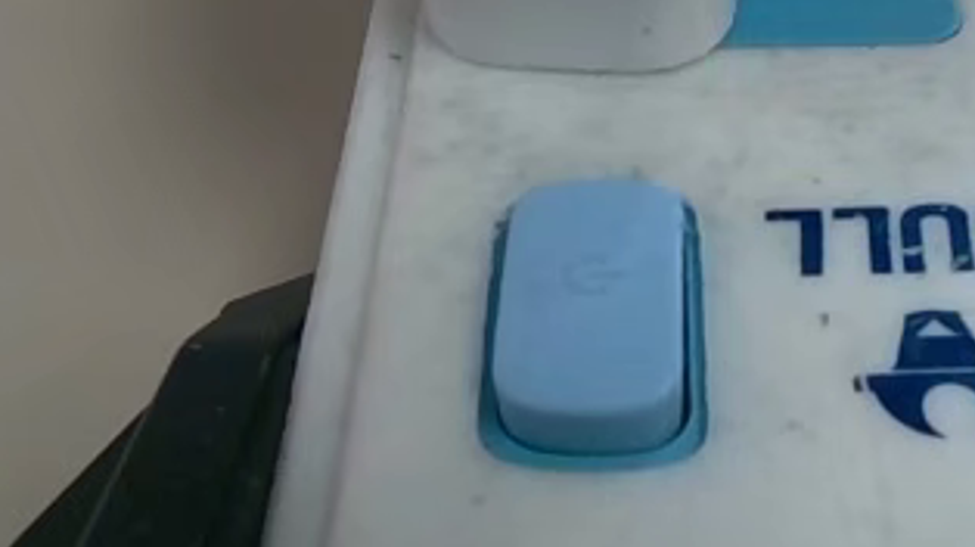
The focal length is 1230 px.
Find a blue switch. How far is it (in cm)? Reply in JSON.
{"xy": [588, 349], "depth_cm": 7.0}
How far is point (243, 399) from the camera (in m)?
0.076
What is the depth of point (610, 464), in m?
0.069
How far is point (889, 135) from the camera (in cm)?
8.5
